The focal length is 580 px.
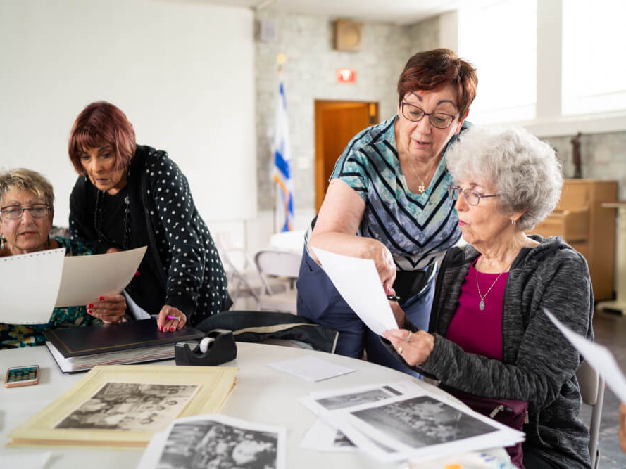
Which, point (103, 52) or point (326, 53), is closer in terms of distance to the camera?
point (103, 52)

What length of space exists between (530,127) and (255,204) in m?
3.68

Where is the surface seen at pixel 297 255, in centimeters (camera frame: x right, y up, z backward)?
(-10, -13, -358)

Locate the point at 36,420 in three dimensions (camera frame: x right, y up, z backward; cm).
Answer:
(-49, -33, -104)

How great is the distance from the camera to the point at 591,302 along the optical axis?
1408 mm

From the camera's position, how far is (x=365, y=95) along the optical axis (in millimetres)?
8617

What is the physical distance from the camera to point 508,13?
7.63m

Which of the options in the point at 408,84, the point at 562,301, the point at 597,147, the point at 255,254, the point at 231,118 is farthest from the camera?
the point at 231,118

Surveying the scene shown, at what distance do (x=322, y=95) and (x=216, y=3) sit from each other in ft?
6.23

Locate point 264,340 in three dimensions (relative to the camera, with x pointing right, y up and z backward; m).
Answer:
(-0.15, -0.34, -1.84)

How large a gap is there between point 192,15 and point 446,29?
140 inches

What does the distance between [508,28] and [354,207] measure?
22.9 ft

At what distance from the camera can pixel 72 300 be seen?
1755 mm

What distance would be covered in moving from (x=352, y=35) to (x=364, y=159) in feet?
23.4

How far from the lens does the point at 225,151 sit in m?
7.62

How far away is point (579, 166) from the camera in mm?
6438

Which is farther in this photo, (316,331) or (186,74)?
(186,74)

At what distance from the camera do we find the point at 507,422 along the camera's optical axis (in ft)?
4.33

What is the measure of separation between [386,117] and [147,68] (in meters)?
3.55

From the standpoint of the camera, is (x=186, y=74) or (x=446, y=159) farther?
(x=186, y=74)

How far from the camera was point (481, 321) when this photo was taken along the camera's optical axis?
1.52m

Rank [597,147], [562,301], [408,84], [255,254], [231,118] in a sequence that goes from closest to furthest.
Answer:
[562,301] → [408,84] → [255,254] → [597,147] → [231,118]

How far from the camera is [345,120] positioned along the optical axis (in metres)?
9.67
